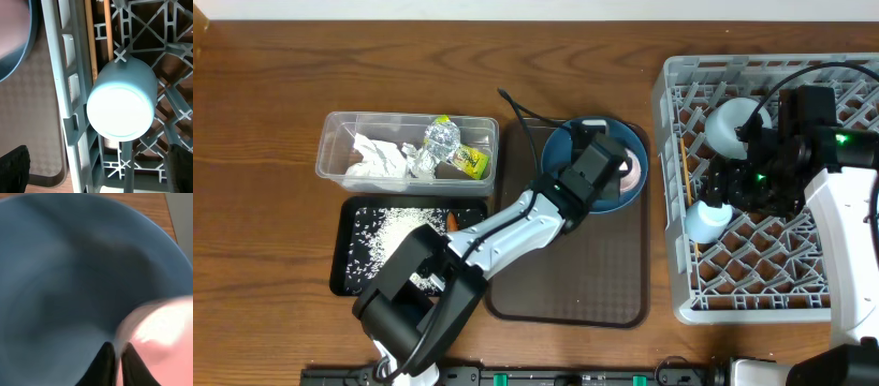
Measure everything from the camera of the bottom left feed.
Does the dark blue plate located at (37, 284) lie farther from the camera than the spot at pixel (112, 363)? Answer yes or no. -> Yes.
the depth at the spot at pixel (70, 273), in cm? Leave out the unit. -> 17.0
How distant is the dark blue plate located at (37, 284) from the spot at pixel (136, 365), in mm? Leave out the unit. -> 121
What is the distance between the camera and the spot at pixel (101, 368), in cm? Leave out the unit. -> 6.6
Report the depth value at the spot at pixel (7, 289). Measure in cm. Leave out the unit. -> 15.2
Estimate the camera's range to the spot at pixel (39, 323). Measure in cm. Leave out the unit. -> 15.5
